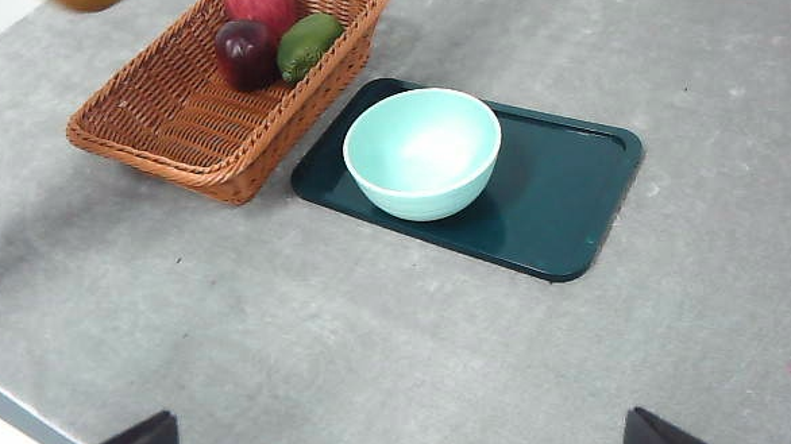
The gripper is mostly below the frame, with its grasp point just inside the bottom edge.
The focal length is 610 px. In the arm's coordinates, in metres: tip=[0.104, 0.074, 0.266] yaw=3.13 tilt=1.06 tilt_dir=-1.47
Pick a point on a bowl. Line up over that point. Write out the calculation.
Bowl: pixel (420, 150)
Spot straight below the gripper: below the picture
Error right in the picture ≈ -0.027 m
Error up in the picture ≈ 0.349 m
Picture right, in the arm's axes = (cos(yaw), sin(yaw)) = (cos(3.13), sin(3.13)) = (-1.000, 0.012)
Picture up, in the arm's axes = (-sin(yaw), cos(yaw)) = (-0.012, -1.000)
Move = error right * picture right + error up * picture up = -0.027 * (-1.000, 0.012) + 0.349 * (-0.012, -1.000) = (0.023, -0.349) m
Target = tip + move = (0.104, 0.074) + (0.023, -0.349) = (0.127, -0.275) m
Length of the move = sqrt(0.023^2 + (-0.349)^2) = 0.350 m
Lined up to begin with (within 0.02 m)? 0.350 >= 0.02, so no
